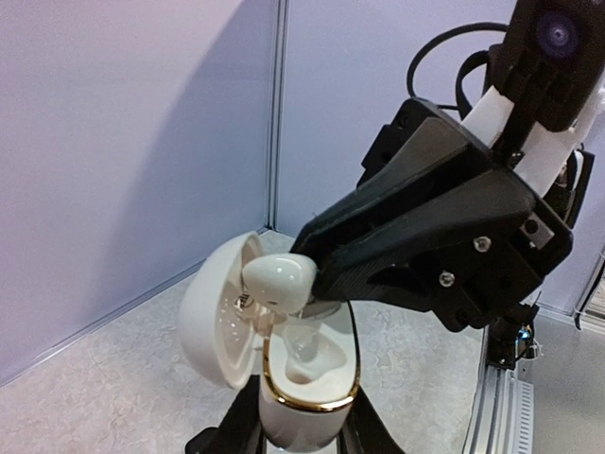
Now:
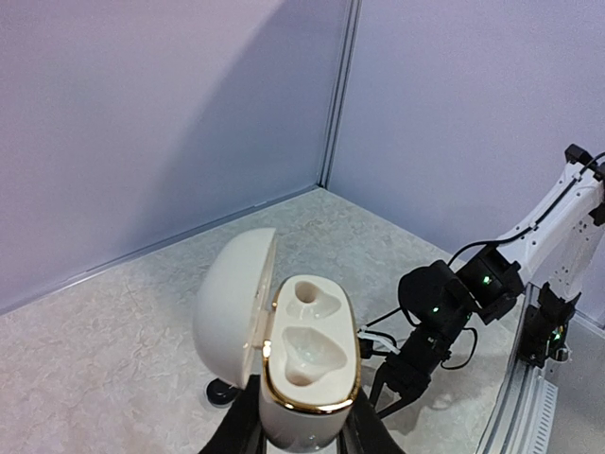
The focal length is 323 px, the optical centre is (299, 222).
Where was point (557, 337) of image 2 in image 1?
[524, 335]
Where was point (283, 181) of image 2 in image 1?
[230, 229]
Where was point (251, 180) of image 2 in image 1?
[199, 234]
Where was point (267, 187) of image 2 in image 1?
[216, 239]
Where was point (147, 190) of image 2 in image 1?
[98, 261]
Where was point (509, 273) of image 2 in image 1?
moved
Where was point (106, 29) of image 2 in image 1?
[36, 107]
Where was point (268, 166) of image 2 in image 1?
[214, 218]
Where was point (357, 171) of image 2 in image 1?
[302, 208]
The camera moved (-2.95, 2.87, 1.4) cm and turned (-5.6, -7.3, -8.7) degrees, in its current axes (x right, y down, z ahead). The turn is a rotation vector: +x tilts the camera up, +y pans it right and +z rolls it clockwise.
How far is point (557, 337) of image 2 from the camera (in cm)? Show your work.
Match in image 1: (524, 335)
Lens distortion: too large to triangulate
Depth by eye ≈ 51.4 cm
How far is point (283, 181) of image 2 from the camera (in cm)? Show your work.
Match in image 1: (230, 229)
Lens distortion: small
Without the rotation = (230, 229) rotated by (5.6, 7.3, 8.7) degrees = (274, 190)
Disparity in x = 274 - 283 = -9 px, too small to triangulate
Depth by eye ≈ 94.9 cm
